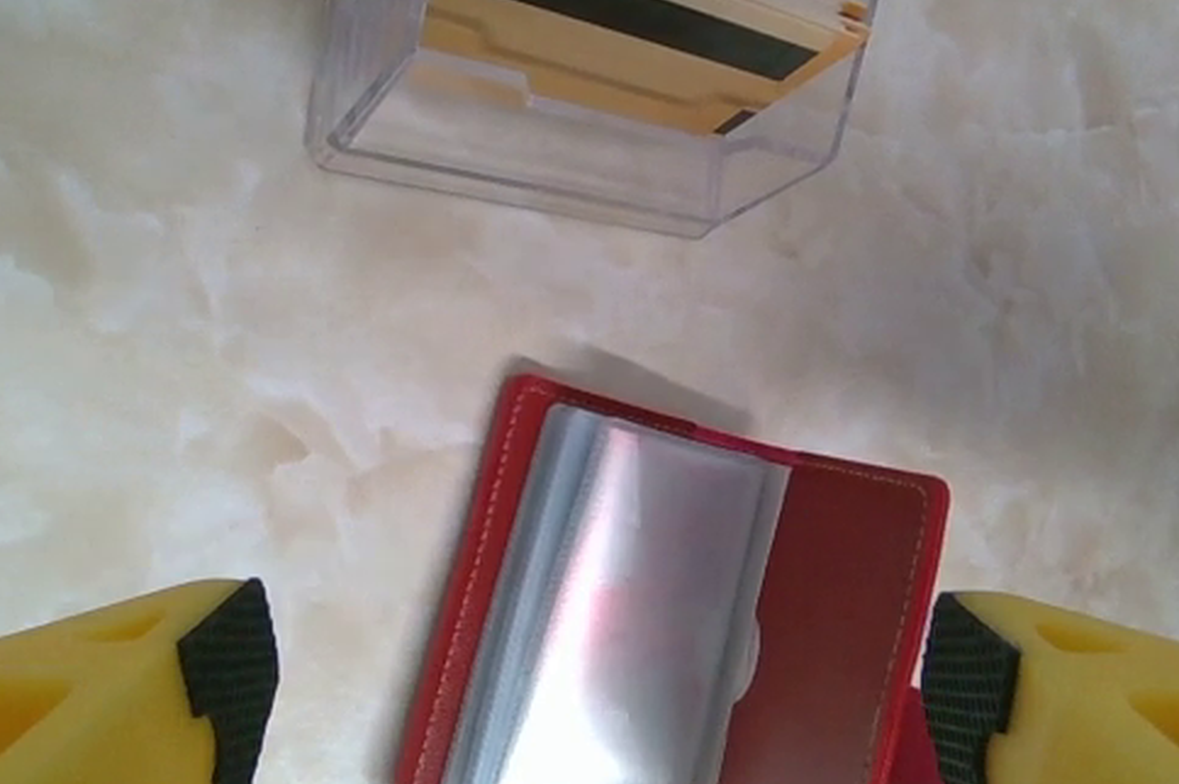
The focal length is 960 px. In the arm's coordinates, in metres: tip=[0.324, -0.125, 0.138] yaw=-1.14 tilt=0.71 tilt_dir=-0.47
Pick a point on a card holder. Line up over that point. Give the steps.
Card holder: pixel (795, 773)
Spot straight below the gripper: (263, 427)
Gap right in the picture: about 0.102 m
Gap up in the picture: about -0.080 m
Picture right, in the arm's axes = (cos(yaw), sin(yaw)) = (cos(-1.14), sin(-1.14)) = (0.418, -0.909)
Picture up, in the arm's axes = (-sin(yaw), cos(yaw)) = (0.909, 0.418)
Move = gap right * picture right + gap up * picture up = 0.102 * (0.418, -0.909) + (-0.080) * (0.909, 0.418) = (-0.030, -0.126) m
New position = tip + move = (0.324, -0.125) + (-0.030, -0.126) = (0.294, -0.251) m
Distance to move = sqrt((-0.030)^2 + (-0.126)^2) = 0.130 m
Lined up to begin with (within 0.02 m)? 0.130 >= 0.02, so no
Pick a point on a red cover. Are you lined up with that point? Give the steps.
Red cover: pixel (861, 529)
Spot straight below the gripper: (263, 427)
Gap right in the picture: about 0.115 m
Gap up in the picture: about -0.024 m
Picture right, in the arm's axes = (cos(yaw), sin(yaw)) = (cos(-1.14), sin(-1.14)) = (0.418, -0.909)
Picture up, in the arm's axes = (-sin(yaw), cos(yaw)) = (0.909, 0.418)
Move = gap right * picture right + gap up * picture up = 0.115 * (0.418, -0.909) + (-0.024) * (0.909, 0.418) = (0.026, -0.115) m
New position = tip + move = (0.324, -0.125) + (0.026, -0.115) = (0.350, -0.240) m
Distance to move = sqrt(0.026^2 + (-0.115)^2) = 0.118 m
Lined up (within 0.02 m)? 0.118 >= 0.02, so no
